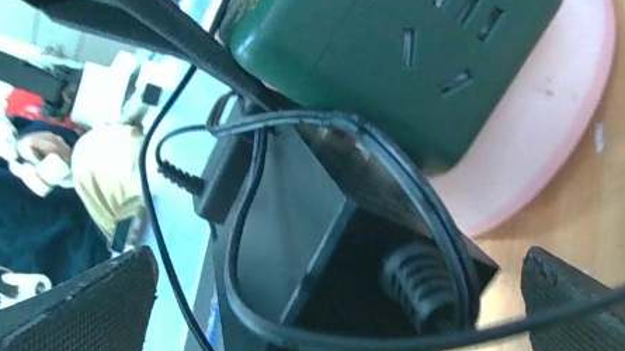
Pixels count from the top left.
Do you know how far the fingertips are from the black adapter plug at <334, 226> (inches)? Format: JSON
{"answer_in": 2.3}
